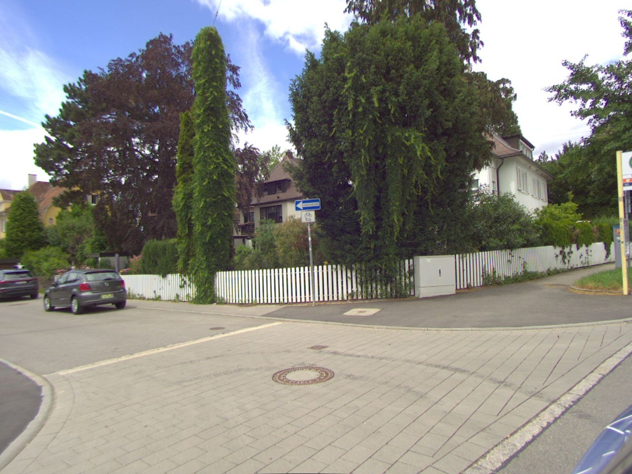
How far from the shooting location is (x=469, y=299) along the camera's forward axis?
10077mm

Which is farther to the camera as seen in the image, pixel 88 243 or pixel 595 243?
pixel 88 243

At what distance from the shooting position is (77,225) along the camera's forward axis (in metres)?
43.6

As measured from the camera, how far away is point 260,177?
33.1 meters

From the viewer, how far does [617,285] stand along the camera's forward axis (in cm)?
1035

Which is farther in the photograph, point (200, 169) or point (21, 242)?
point (21, 242)

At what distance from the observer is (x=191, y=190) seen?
13663 mm

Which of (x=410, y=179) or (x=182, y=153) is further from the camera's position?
(x=182, y=153)

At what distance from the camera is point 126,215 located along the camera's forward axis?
28051 millimetres

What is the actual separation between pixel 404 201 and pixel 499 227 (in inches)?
171

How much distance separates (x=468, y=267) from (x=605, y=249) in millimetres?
12112

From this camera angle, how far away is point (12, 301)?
19481 millimetres

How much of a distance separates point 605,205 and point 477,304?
109 ft

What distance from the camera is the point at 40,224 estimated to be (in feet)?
148

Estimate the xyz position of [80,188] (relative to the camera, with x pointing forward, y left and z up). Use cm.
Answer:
(3459, 2119, 419)

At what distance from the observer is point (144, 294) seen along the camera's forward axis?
16.4m

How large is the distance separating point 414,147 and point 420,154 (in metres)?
0.21

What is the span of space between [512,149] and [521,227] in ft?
42.5

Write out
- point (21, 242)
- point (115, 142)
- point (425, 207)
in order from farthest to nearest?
point (21, 242) → point (115, 142) → point (425, 207)

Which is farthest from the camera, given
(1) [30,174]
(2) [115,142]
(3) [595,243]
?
(1) [30,174]

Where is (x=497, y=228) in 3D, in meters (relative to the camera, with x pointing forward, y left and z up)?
(13.22, -6.04, 0.29)

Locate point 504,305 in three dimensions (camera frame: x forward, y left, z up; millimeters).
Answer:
(9069, -4286, -1492)

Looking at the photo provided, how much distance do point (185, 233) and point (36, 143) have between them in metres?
28.3
